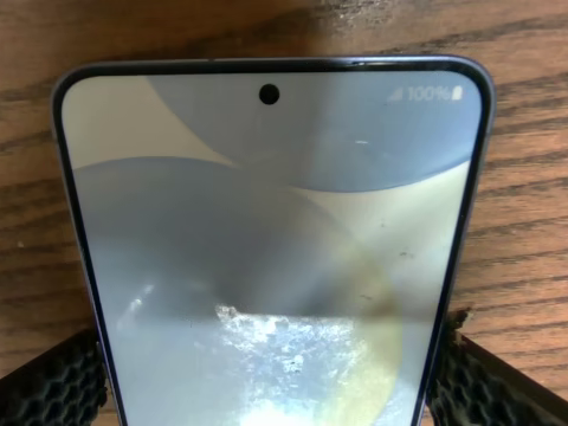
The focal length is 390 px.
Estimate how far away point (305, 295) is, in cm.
8.0
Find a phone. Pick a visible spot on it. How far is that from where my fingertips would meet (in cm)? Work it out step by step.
Where the fingertips would meet: at (248, 349), depth ≈ 9.5 cm
Phone: at (270, 175), depth ≈ 6.9 cm
Ahead = object depth − fingertip depth = 6.9 − 9.5 = -2.6 cm
Right of the fingertips ≈ 0.4 cm
Down from the fingertips ≈ -4.0 cm
Distance = √(ahead² + right² + down²) = √((-2.6)² + 0.4² + (-4.0)²) = 4.8 cm
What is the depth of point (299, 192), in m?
0.070
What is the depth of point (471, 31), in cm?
6.7
